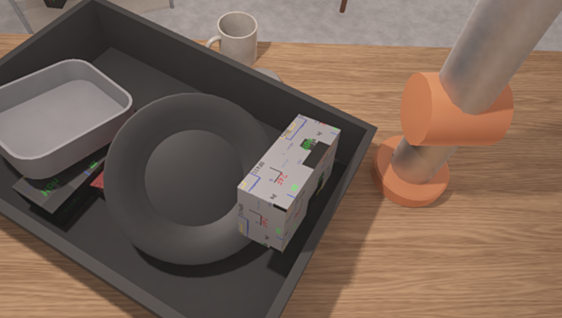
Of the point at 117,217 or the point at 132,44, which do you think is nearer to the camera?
the point at 117,217

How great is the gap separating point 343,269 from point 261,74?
1.159ft

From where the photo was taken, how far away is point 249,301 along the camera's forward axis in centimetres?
58.0

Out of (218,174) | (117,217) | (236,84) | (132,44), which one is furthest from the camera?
(132,44)

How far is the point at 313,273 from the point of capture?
0.61 m

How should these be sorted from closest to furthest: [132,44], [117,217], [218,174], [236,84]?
[117,217] → [218,174] → [236,84] → [132,44]

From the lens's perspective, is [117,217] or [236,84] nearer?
[117,217]

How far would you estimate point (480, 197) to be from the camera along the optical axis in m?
0.71

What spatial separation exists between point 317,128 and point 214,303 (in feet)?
0.99

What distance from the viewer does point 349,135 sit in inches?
25.74

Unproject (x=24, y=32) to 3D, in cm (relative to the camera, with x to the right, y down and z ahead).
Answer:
(-113.6, -56.1, 171.3)

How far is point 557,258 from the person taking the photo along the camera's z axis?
0.66 m

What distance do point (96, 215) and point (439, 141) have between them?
1.798 feet

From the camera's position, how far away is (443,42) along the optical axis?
1882mm

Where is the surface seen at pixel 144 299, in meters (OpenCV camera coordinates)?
(-0.164, 0.169, 0.461)

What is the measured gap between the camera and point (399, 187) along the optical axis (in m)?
0.67

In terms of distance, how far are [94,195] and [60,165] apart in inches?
4.62

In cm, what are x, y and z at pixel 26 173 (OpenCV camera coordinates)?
(-35.1, 2.0, 53.2)

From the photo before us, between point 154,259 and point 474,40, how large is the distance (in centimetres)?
53.8

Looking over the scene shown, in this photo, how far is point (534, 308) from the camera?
0.61 m

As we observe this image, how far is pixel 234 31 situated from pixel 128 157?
408 mm

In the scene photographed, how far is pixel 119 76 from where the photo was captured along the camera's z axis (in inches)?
31.21
